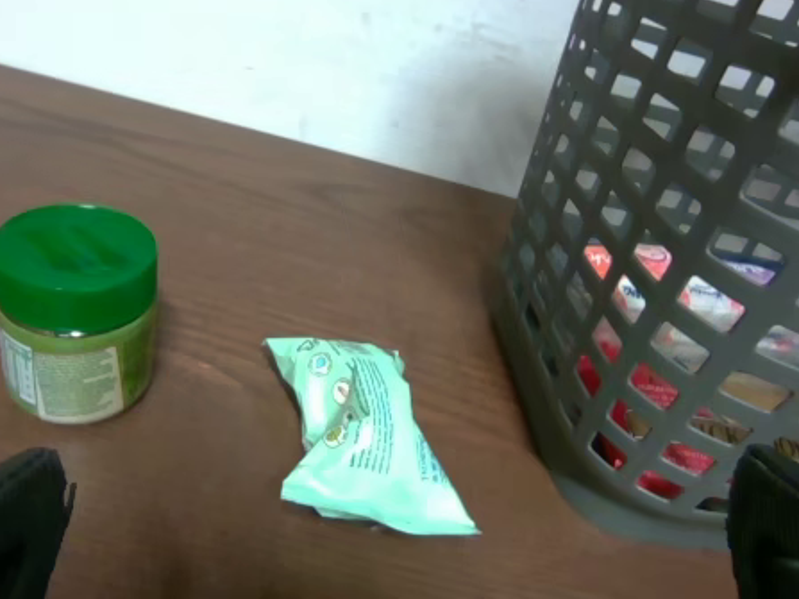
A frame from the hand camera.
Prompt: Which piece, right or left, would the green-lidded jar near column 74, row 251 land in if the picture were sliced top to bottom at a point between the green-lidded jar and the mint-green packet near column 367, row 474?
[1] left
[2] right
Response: [1]

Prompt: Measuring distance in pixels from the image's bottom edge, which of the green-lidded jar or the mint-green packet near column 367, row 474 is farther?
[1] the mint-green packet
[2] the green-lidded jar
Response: [2]

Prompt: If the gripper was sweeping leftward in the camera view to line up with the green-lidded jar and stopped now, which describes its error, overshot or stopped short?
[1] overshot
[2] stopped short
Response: [2]

